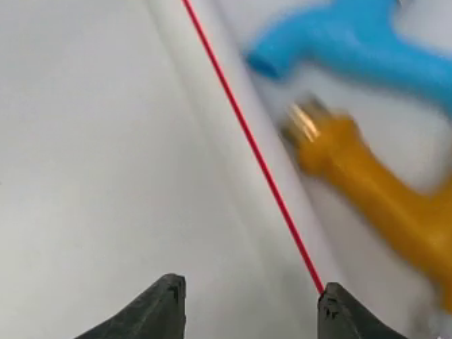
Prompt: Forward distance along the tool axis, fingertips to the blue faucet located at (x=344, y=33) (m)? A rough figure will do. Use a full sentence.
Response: The along-axis distance from the fingertips to the blue faucet located at (x=344, y=33) works out to 0.11 meters.

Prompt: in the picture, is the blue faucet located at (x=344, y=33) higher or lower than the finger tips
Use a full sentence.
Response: In the picture, the blue faucet located at (x=344, y=33) appears higher than the finger tips.

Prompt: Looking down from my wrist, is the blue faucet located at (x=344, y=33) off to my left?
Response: No

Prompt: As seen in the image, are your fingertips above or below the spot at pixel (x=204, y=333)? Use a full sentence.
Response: The fingertips appear above the spot at pixel (x=204, y=333) in the image.

